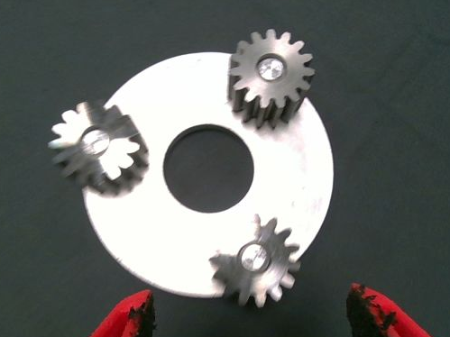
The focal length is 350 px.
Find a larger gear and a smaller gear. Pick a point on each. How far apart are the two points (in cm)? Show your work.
Larger gear: at (270, 73), depth: about 17.5 cm
Smaller gear: at (100, 145), depth: about 17.0 cm
Difference across the image: about 9.2 cm
Depth difference = 17.5 - 17.0 = 0.5 cm
Total distance = sqrt(difference across the image^2 + depth difference^2) = sqrt(9.2^2 + 0.5^2) = 9.2 cm
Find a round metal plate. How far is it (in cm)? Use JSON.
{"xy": [164, 241], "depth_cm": 19.0}
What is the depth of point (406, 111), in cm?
20.7
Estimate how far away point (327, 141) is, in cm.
19.8
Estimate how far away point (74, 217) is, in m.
0.20
